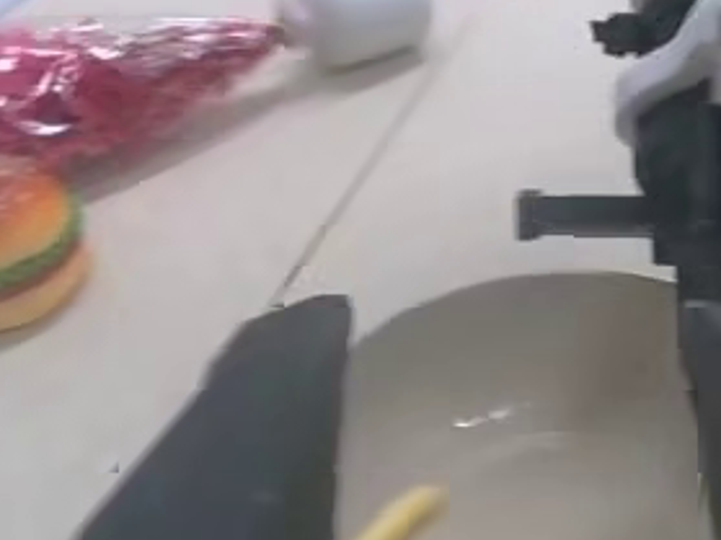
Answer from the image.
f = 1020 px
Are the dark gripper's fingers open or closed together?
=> Open
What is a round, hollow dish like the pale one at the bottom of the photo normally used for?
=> It is normally used for holding or serving food.
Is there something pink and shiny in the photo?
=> Yes, at the upper left.
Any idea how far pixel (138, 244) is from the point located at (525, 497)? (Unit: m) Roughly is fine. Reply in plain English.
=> From pixel (138, 244) to the point located at (525, 497) it is 0.34 metres.
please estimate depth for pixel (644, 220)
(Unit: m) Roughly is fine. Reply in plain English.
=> Relative to the camera, pixel (644, 220) sits at a depth of 0.27 metres.
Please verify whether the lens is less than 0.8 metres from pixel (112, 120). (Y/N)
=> Y
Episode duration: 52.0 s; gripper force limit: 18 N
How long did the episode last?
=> The episode lasted 52.0 seconds.
